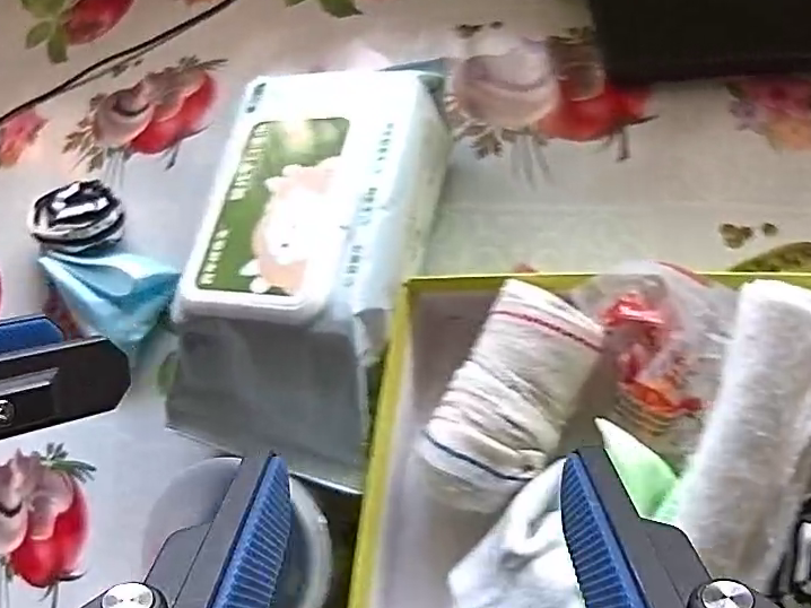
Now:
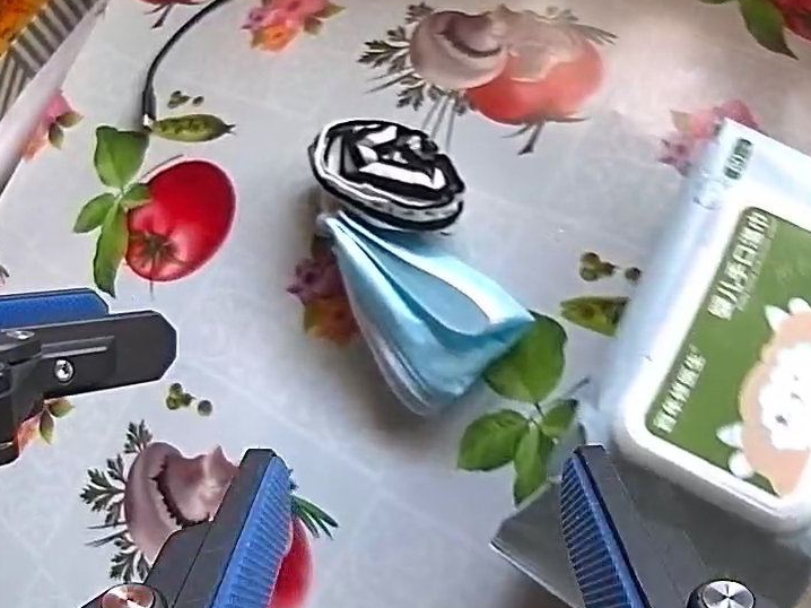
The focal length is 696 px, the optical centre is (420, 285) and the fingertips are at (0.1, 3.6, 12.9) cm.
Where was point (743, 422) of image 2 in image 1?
[257, 257]
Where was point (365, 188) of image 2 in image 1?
[58, 227]
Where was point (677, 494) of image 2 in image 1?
[230, 323]
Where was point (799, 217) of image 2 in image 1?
[295, 114]
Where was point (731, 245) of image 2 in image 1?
[244, 153]
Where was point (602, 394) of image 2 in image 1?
[180, 285]
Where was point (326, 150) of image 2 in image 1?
[36, 216]
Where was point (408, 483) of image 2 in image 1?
[133, 423]
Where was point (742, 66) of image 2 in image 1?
[319, 38]
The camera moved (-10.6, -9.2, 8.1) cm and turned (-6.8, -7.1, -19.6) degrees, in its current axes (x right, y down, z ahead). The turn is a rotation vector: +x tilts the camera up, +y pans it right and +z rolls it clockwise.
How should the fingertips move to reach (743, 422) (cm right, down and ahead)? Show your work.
Same point in image 1: (257, 257)
Lens distortion: too large to triangulate
Depth by eye ≈ 17.4 cm
Right of the camera ≈ 8.9 cm
Down from the camera ≈ 3.8 cm
Offset = (right, down, depth) − fingertips = (8.9, 3.8, 17.4) − (0.1, 3.6, 12.9) = (8.8, 0.2, 4.5) cm
Is that point where the fingertips would close? no
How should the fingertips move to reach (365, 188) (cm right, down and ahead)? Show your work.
Same point in image 1: (58, 227)
Lens distortion: too large to triangulate
Depth by eye ≈ 27.5 cm
Right of the camera = (x − centre x) × depth ÷ focal length = (365 − 420) × 27.5 ÷ 696 = -2.2 cm
Down from the camera = (y − centre y) × depth ÷ focal length = (188 − 285) × 27.5 ÷ 696 = -3.8 cm
Offset = (right, down, depth) − fingertips = (-2.2, -3.8, 27.5) − (0.1, 3.6, 12.9) = (-2.3, -7.4, 14.6) cm
Is that point where the fingertips would close? no
